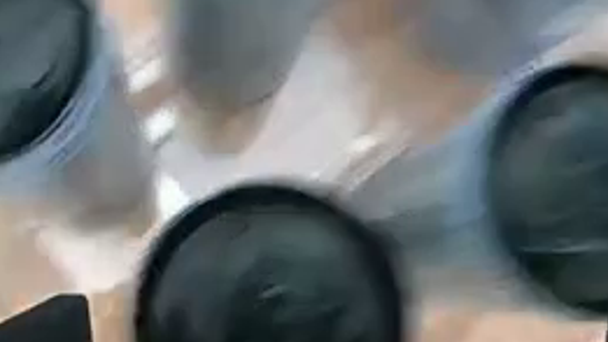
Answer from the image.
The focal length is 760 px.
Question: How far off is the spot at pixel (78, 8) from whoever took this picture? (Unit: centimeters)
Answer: It's 14.0 cm away.

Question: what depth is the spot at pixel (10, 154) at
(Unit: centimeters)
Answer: Approximately 13.4 cm.

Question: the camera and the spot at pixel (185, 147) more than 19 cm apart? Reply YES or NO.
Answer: YES

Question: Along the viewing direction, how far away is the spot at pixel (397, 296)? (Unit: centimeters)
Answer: 14.0 cm or so.

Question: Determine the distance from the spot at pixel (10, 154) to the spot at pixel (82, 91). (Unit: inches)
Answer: 0.7 in or so.

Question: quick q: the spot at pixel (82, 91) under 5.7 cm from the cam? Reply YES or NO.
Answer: NO

